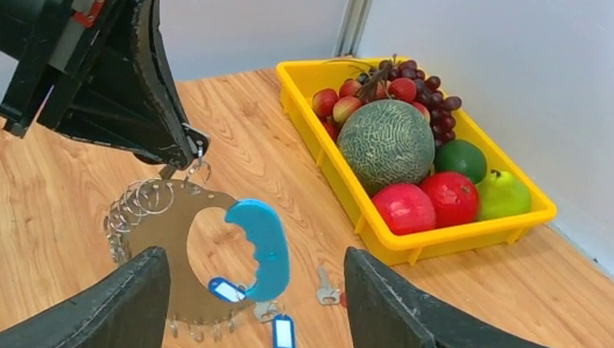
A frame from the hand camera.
Tell me the distance between the camera and the point at [547, 186].
(1) 1529 millimetres
(2) 730 millimetres
Answer: 2
does the point at [338, 229] exceed 1300 millimetres in distance from the camera
(1) No
(2) Yes
Answer: 1
Determine the distance from the point at [466, 61] to the point at [579, 198].
(1) 259 millimetres
(2) 163 millimetres
(3) 102 millimetres
Answer: 1
